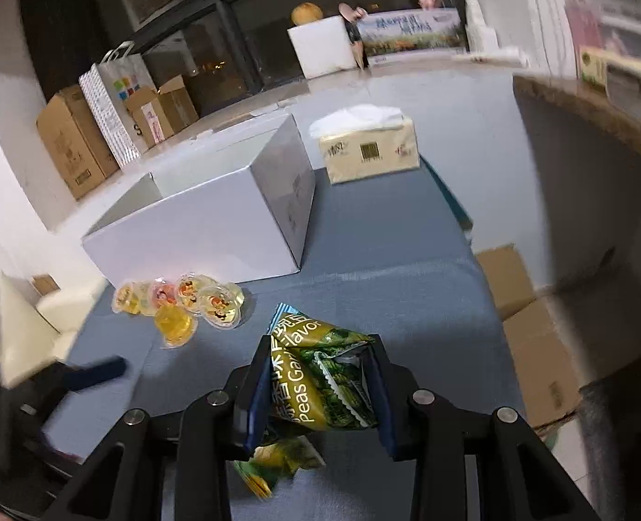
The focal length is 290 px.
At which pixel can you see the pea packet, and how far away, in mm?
(323, 381), 100 mm

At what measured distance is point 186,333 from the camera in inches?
10.50

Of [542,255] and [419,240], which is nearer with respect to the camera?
[419,240]

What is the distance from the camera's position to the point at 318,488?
0.13m

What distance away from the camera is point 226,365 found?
0.23 metres

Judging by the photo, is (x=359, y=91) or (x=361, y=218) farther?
(x=359, y=91)

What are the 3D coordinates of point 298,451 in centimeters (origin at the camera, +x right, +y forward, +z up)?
(-1.3, 15.0, -12.0)

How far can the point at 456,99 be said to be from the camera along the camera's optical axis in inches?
16.90

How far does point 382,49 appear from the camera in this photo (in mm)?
607

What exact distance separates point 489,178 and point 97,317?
2.627ft

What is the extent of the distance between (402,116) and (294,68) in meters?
0.76

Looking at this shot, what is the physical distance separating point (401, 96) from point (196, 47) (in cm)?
87.0

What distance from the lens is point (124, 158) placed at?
769 millimetres

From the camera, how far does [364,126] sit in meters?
0.35

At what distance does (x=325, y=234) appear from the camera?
32.6 centimetres

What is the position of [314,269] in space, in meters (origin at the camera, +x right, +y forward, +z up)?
(-0.006, 0.288, -0.009)

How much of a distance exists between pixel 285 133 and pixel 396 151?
0.15m

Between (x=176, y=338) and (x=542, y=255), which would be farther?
(x=542, y=255)
